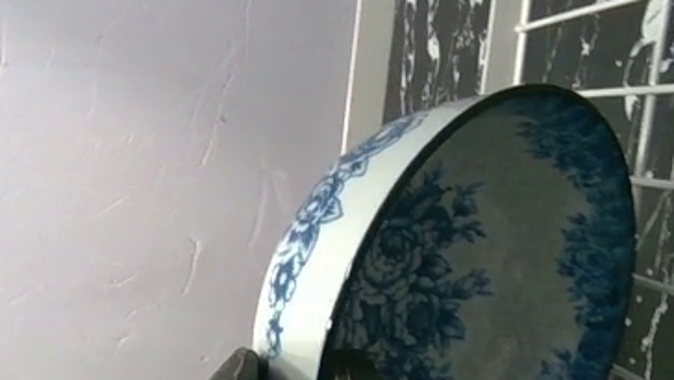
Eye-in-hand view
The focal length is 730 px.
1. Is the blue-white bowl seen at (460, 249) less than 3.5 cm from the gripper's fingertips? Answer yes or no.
no
